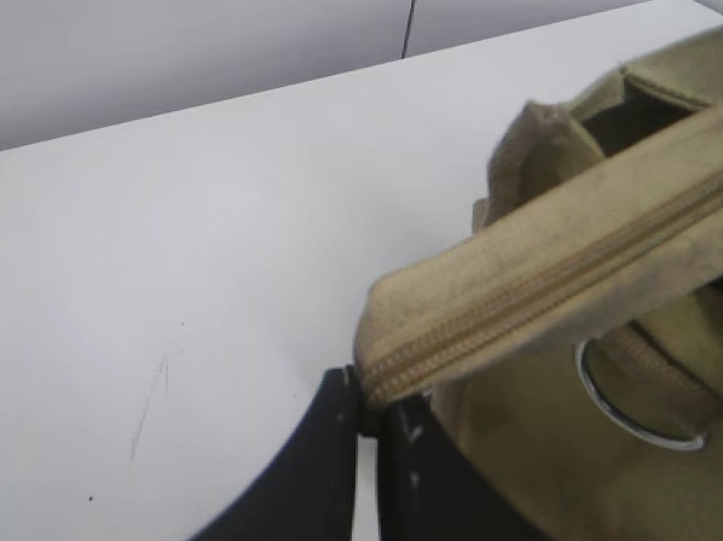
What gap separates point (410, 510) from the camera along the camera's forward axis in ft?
0.240

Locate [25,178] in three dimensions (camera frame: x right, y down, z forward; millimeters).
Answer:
(-207, -57, 367)

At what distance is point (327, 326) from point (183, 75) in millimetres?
259

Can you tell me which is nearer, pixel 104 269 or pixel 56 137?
pixel 104 269

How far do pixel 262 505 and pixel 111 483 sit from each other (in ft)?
0.695

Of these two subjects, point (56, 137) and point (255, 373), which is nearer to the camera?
point (255, 373)

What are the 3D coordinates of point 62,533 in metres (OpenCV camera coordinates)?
(-0.119, 0.104, 0.239)

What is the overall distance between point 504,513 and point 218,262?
0.286m

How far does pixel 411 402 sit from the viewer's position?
0.331ft

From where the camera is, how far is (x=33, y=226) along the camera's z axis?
34.2 centimetres

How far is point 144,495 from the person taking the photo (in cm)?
25.2

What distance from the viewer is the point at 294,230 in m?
0.364

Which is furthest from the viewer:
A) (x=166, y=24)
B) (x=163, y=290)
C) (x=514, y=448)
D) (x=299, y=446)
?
(x=166, y=24)

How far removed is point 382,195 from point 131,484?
0.749 feet

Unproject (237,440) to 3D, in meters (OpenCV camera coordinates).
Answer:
(-0.056, 0.077, 0.272)

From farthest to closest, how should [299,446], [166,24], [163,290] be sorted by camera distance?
1. [166,24]
2. [163,290]
3. [299,446]

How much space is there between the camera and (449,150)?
436 mm

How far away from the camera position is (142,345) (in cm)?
29.8

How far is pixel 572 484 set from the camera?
0.872 feet

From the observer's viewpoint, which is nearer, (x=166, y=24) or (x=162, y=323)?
(x=162, y=323)

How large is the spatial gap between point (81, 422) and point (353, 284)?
0.153m

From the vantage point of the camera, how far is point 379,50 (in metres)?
0.568

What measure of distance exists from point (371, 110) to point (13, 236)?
0.261m
